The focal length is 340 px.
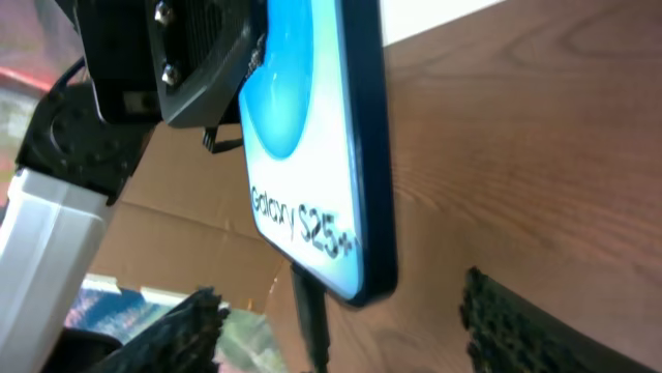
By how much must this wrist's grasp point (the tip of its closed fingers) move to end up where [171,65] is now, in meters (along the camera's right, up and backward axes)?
(-0.056, 0.078, -0.025)

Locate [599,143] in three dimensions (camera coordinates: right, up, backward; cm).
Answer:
(27.5, 4.2, -33.6)

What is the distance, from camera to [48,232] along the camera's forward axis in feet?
0.68

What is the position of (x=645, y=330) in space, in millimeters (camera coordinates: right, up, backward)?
(249, -113, -261)

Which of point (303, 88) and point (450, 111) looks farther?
point (450, 111)

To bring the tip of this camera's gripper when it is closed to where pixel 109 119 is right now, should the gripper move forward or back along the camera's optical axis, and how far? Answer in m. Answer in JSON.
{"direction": "forward", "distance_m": 0.051}

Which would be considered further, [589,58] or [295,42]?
[589,58]

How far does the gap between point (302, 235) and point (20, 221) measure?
216 mm

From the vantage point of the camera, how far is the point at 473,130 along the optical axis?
0.49 metres

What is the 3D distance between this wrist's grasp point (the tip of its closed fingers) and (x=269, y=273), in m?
0.95

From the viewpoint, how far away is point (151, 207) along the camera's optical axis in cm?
85.6

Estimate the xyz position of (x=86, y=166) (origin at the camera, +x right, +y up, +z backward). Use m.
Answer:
(-0.147, 0.012, -0.203)

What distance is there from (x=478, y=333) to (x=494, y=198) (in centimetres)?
38.2

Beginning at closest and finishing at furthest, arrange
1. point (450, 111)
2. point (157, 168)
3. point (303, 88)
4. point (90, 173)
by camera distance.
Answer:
point (303, 88) < point (90, 173) < point (450, 111) < point (157, 168)

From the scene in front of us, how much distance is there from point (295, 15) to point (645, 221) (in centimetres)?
35.7

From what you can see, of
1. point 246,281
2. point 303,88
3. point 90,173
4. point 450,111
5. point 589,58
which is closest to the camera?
point 303,88

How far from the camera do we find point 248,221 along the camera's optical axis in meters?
0.95

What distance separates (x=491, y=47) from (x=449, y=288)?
14.62 inches

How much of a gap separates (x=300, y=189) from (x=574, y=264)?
35.1 centimetres

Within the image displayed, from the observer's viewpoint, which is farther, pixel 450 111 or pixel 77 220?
pixel 450 111

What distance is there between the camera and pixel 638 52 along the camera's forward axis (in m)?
0.33

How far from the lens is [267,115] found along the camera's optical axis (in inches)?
3.52

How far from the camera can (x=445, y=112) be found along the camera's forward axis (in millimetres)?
562

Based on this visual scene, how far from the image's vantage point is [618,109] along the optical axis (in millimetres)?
331

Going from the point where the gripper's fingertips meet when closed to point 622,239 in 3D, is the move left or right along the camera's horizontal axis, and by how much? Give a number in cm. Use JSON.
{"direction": "right", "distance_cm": 26.0}

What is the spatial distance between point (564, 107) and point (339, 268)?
42.9 cm

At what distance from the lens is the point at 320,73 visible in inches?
2.36
